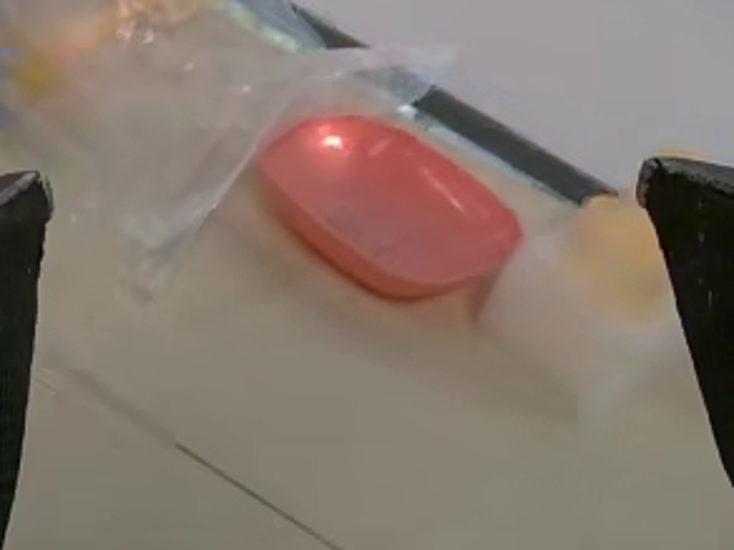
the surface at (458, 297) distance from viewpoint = 55.5 cm
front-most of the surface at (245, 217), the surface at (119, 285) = the surface at (119, 285)
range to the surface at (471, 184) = 59.0 cm
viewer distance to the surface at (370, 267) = 50.8 cm
